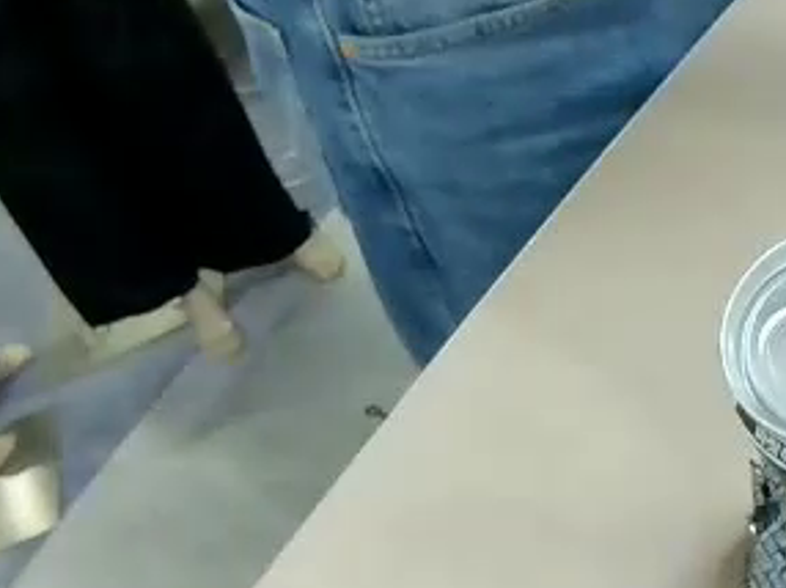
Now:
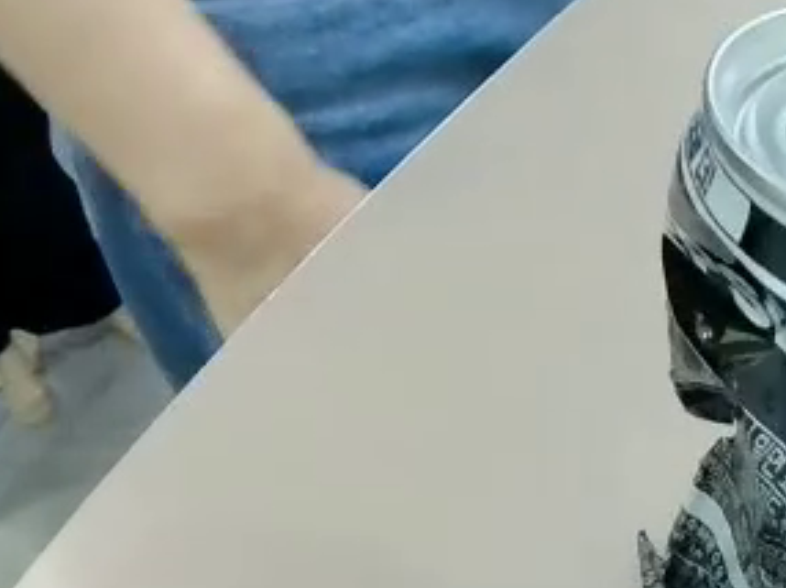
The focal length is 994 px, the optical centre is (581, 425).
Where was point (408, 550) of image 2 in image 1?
[598, 448]
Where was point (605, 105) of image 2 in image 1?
[732, 119]
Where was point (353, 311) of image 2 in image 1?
[553, 284]
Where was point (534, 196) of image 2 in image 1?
[680, 195]
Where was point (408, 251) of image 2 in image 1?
[590, 239]
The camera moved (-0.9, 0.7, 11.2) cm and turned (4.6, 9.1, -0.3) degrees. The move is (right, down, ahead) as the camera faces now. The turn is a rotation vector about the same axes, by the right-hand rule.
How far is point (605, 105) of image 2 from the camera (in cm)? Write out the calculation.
In image 1: (732, 119)
Lens distortion: too large to triangulate
Estimated depth ≈ 31.3 cm
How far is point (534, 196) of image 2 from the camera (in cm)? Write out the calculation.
In image 1: (680, 195)
Lens distortion: small
With the camera's turn undone = (680, 195) rotated by (-4.6, -9.1, 0.3) degrees = (522, 279)
Shift in y = 279 - 196 = 83 px
Pixels from centre = 279 - 425 = -146 px
Depth = (focal length × move down - pixels from centre × move ahead) / shift = (994 × 0.7 - (-146) × 11.2) / 83 = (695.8 - (-1635.2)) / 83 = 2331 / 83 = 28.1 cm
